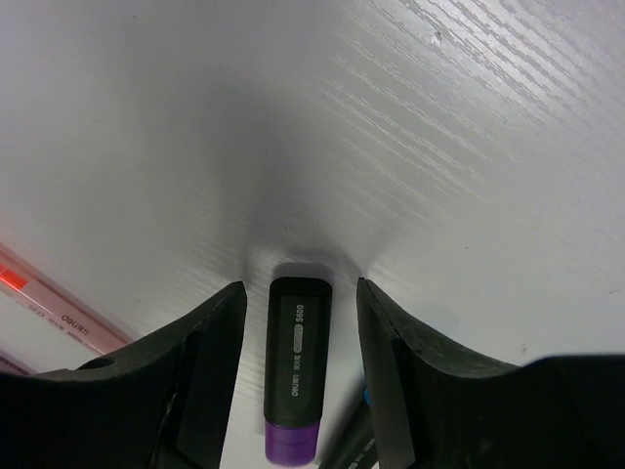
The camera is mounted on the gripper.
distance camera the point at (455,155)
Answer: 12.6 cm
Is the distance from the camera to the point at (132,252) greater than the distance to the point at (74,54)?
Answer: yes
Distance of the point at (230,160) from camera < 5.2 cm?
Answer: no
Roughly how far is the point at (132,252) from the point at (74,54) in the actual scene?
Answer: 6.8 cm
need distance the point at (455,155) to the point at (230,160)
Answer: 7.4 cm
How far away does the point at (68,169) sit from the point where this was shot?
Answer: 12.8 cm
